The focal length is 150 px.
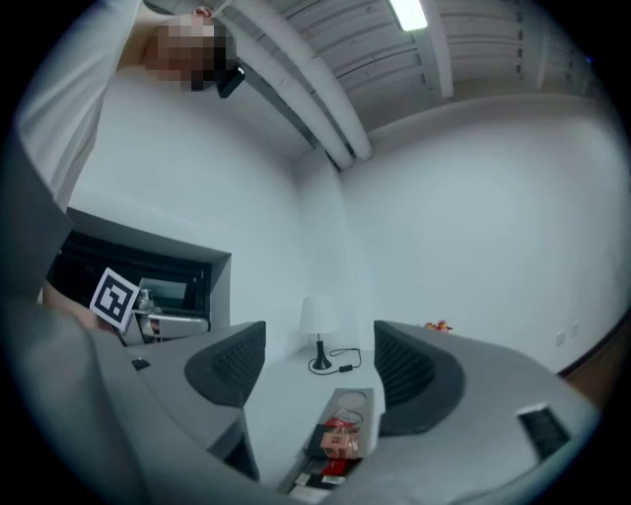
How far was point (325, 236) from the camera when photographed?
45.03 inches

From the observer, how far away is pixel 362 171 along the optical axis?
1307 millimetres

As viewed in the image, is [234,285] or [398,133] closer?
[234,285]

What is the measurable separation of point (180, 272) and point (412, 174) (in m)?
1.753

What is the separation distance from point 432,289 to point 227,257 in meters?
1.248

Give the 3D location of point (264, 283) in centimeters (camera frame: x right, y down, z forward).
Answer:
(-30.2, 19.1, 82.5)

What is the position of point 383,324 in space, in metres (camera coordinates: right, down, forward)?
(0.041, 0.045, 0.082)

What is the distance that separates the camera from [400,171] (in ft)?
3.558

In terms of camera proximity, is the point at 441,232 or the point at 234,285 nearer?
the point at 234,285

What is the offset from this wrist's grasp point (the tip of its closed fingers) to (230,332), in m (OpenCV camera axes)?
(-0.038, -0.010, -0.041)

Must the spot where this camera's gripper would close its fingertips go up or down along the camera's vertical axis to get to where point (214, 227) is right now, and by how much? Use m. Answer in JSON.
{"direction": "up", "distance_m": 0.170}

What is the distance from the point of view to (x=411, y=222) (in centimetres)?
97.6

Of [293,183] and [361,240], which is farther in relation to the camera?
[293,183]

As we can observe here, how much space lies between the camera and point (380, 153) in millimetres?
1231

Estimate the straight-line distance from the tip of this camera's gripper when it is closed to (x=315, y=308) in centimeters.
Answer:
61.0

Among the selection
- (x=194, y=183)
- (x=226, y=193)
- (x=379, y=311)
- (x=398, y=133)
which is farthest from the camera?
(x=398, y=133)

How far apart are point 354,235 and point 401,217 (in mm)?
397

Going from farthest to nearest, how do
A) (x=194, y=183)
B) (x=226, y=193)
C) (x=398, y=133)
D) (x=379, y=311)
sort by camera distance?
(x=398, y=133), (x=379, y=311), (x=226, y=193), (x=194, y=183)

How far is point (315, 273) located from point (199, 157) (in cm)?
108.0

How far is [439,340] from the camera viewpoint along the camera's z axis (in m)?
0.048

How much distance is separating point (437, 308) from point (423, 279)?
0.689 ft

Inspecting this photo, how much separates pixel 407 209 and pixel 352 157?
0.820 m

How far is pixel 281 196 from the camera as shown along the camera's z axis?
1.189m

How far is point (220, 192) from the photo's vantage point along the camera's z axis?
722 mm

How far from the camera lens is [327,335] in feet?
3.026

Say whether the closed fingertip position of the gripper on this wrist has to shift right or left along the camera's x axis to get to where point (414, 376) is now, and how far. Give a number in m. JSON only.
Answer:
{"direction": "right", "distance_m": 0.049}

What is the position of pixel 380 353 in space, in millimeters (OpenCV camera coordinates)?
(39, 63, 77)
